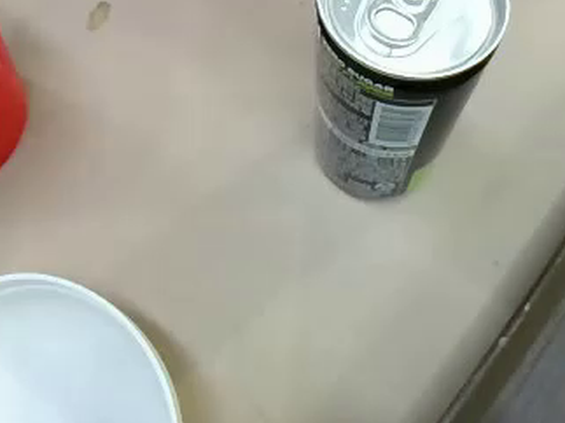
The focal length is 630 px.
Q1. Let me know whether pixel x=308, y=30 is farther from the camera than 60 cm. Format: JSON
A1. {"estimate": false}

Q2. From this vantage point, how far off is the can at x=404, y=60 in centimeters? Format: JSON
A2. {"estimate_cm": 15.3}

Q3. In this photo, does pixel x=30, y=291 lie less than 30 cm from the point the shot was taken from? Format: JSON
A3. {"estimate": true}

